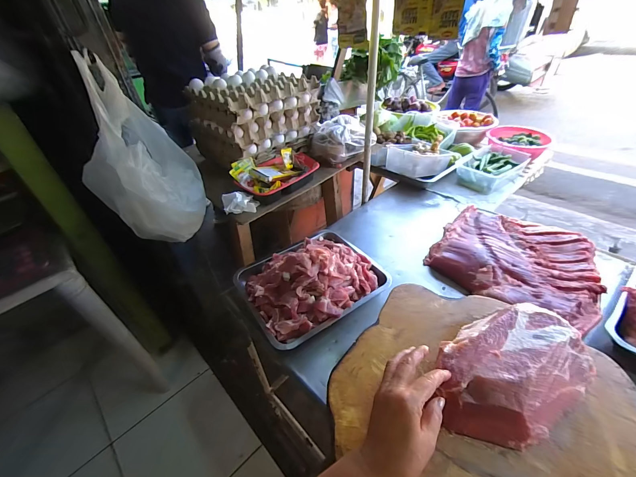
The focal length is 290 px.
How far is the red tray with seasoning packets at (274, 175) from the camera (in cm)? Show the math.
Edges: (229, 175), (319, 164)
Real span ≈ 24.5 cm
Apparent span = √((319 − 229)² + (175 − 164)²) = 91 px
Distance = focal length × real span ÷ apparent span = 290 × 24.5 ÷ 91 = 78.1 cm
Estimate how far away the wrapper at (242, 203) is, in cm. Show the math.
Edges: (222, 204), (258, 202)
Real span ≈ 8.8 cm
Apparent span = √((258 − 222)² + (204 − 202)²) = 36 px
Distance = focal length × real span ÷ apparent span = 290 × 8.8 ÷ 36 = 70.9 cm
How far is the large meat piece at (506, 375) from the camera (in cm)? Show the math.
Edges: (436, 367), (595, 367)
Real span ≈ 21.9 cm
Apparent span = 595 − 436 = 159 px
Distance = focal length × real span ÷ apparent span = 290 × 21.9 ÷ 159 = 39.9 cm
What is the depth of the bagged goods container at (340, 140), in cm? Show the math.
Edges: (311, 139), (364, 139)
Real span ≈ 16.4 cm
Apparent span = 364 − 311 = 53 px
Distance = focal length × real span ÷ apparent span = 290 × 16.4 ÷ 53 = 89.7 cm
